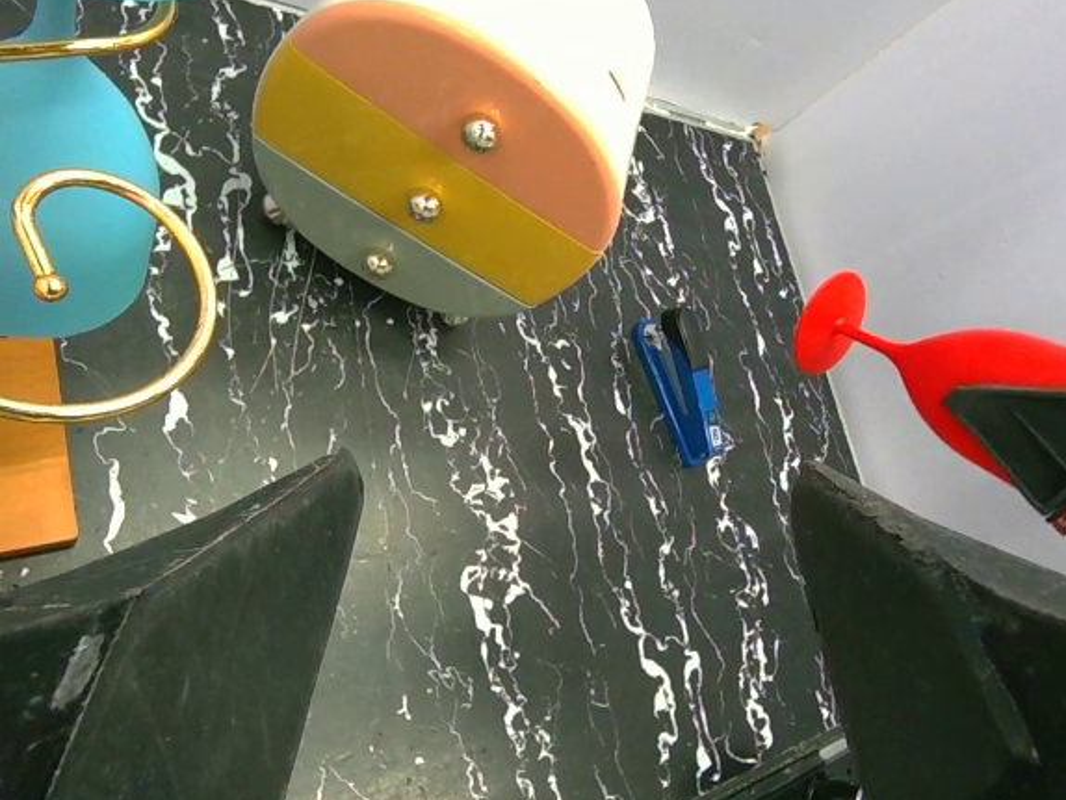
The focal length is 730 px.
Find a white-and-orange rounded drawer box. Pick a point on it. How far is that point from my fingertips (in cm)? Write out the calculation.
Where the fingertips would meet: at (571, 474), depth ≈ 14.9 cm
White-and-orange rounded drawer box: at (448, 116), depth ≈ 40.9 cm
Ahead = object depth - fingertip depth = 40.9 - 14.9 = 26.0 cm
Right of the fingertips ≈ -7.3 cm
Down from the fingertips ≈ -16.9 cm
Distance = √(ahead² + right² + down²) = √(26.0² + (-7.3)² + (-16.9)²) = 31.9 cm
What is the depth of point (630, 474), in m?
0.66
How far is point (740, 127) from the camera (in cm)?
98.4
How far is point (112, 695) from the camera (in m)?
0.07
